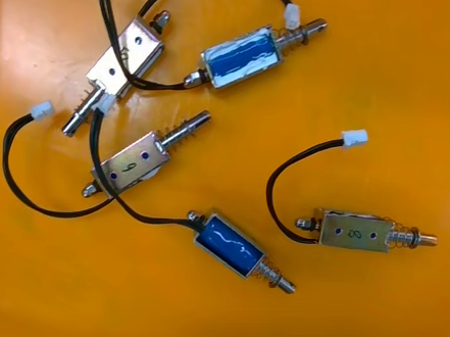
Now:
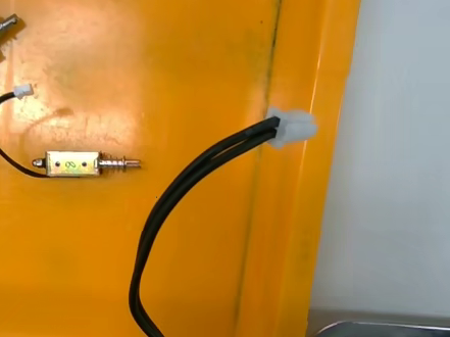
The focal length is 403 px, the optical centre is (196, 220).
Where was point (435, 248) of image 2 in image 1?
out of view
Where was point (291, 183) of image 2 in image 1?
out of view
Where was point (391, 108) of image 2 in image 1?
out of view
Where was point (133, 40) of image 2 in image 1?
out of view
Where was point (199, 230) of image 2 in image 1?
out of view
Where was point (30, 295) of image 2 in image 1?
out of view
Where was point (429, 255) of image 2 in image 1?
out of view
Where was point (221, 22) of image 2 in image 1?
out of view
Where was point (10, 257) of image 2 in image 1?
[225, 328]
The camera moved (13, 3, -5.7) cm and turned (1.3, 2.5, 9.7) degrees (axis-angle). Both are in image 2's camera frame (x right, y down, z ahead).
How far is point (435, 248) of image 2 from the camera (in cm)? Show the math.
In image 1: out of view, so can't triangulate
Estimated depth ≈ 27.5 cm
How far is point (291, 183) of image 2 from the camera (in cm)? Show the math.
In image 1: out of view, so can't triangulate
Estimated depth ≈ 19.5 cm
